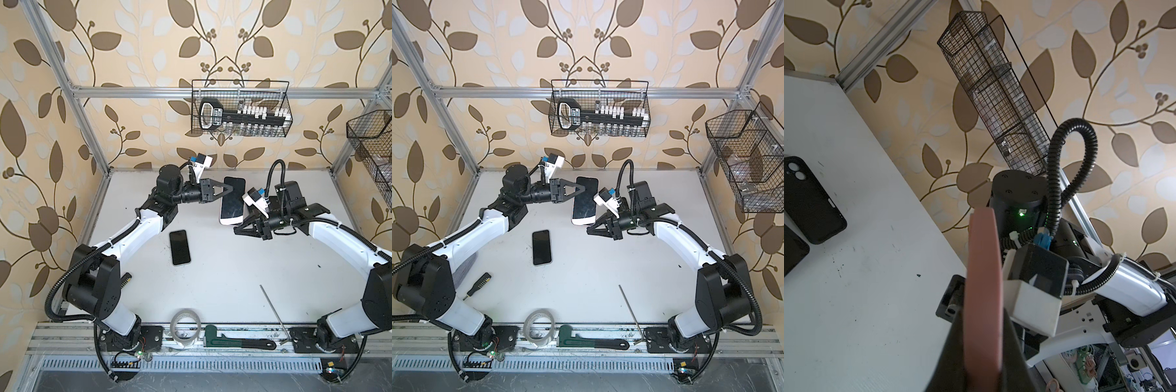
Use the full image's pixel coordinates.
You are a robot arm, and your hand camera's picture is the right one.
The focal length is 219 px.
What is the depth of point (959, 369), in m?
0.062
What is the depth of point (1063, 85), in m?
0.598
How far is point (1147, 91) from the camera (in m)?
0.575
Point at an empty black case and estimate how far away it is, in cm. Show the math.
Pixel: (802, 198)
Edge pixels: (784, 209), (819, 182)
Size in pixels = √((819 - 784)² + (209 - 182)²) = 44 px
Physical size ≈ 7.6 cm
Distance from the camera = focal length × physical size / size in pixels = 219 × 7.6 / 44 = 37.8 cm
